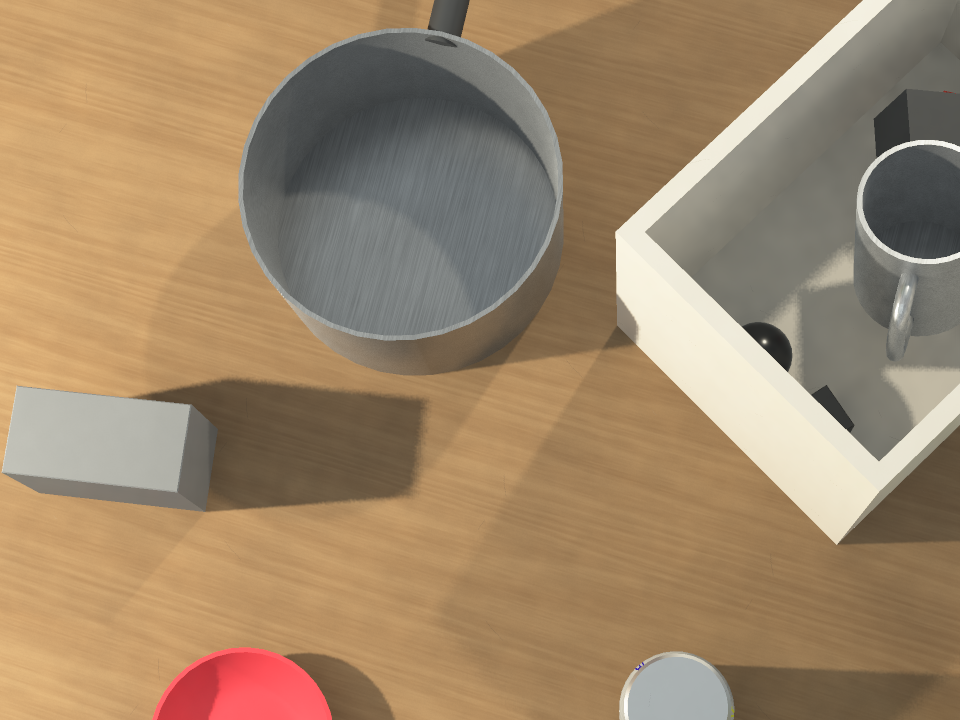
How far from the camera would you say the mug located at (913, 226) is? Tell me briefly.
Somewhere near 1.22 m.
Estimate, in the real 3D scene, the distance from the point at (121, 175) to the mug located at (913, 226). Tell me briefly.
0.53 m
I want to know how far the pot located at (406, 197) is from the camera. Tell me briefly.
Around 1.35 m.
how far is it the point at (438, 55) to the pot located at (406, 197)
Tell me briefly.
Roughly 0.11 m.
Let me know whether the point at (828, 546) is farther from the camera than 0.6 m. True or false?
True.
Guess how far the block located at (110, 448) is from the lens. Tell me briefly.
Approximately 1.24 m.
Give the depth of the point at (626, 286) relative to the camera. Tell me briefly.
Looks like 1.20 m.
Next, the distance between the block located at (110, 448) and the point at (665, 618). Answer in a sentence.
That's roughly 0.36 m.
